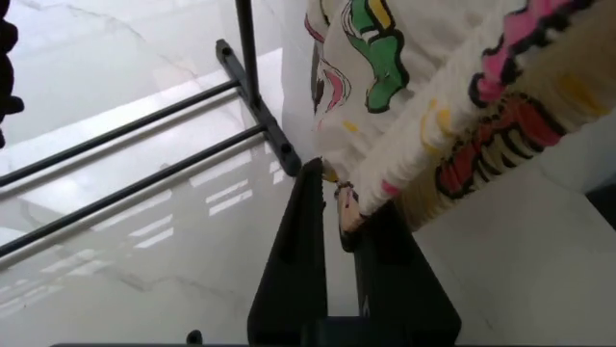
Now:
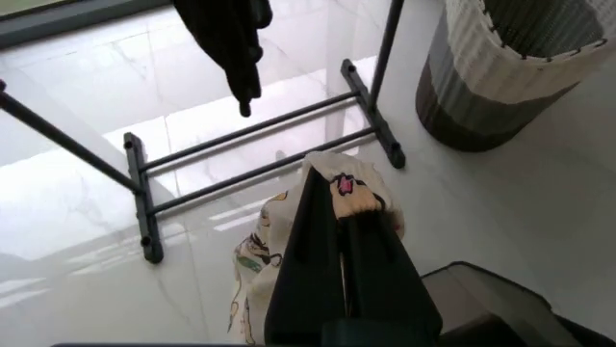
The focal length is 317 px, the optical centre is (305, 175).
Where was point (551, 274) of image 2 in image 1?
[479, 284]
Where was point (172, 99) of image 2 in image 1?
out of view
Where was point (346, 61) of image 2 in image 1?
[221, 42]
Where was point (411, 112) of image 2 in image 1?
[308, 101]
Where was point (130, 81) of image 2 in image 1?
out of view
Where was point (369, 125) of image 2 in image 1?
[255, 123]
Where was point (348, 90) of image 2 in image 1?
[226, 79]
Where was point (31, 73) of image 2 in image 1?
out of view
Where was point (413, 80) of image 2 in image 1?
[309, 61]
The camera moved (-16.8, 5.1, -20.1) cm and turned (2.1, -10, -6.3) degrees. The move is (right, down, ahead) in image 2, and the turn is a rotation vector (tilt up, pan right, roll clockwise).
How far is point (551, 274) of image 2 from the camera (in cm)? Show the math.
In image 1: (479, 284)
Lens distortion: small
Corrected for the turn = (479, 284) rotated by (-2.1, 10, 6.3) degrees = (547, 336)
Shift in y = 336 - 274 = 62 px
Pixels from centre = 336 - 175 = 161 px
Depth = (focal length · move down - pixels from centre · move ahead) / shift = (317 · 5.1 - 161 · (-20.1)) / 62 = (1616.7 - (-3236.1)) / 62 = 4852.8 / 62 = 78.3 cm
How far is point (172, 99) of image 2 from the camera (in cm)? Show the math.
In image 1: out of view, so can't triangulate
Depth ≈ 101.2 cm
